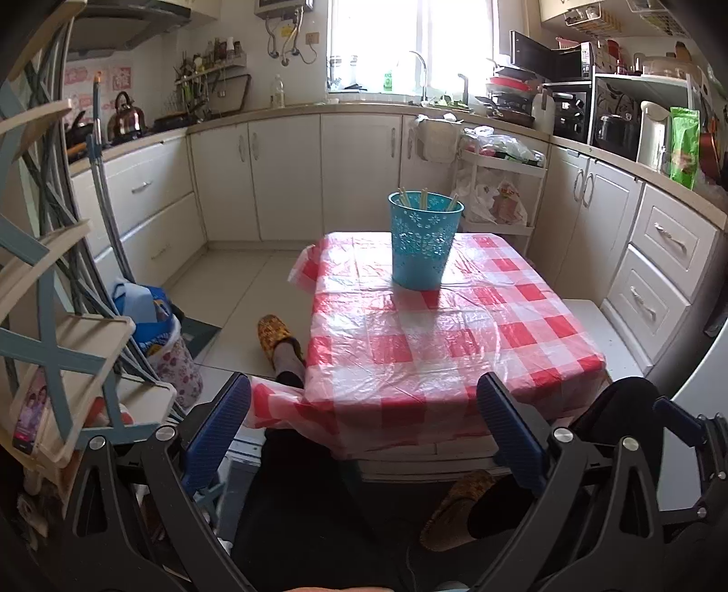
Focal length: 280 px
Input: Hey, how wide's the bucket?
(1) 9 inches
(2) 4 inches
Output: (2)
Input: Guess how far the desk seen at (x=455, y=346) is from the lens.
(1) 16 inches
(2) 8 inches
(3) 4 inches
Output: (1)
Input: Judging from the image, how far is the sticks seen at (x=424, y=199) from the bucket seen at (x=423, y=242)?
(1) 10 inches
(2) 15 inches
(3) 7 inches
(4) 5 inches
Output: (4)
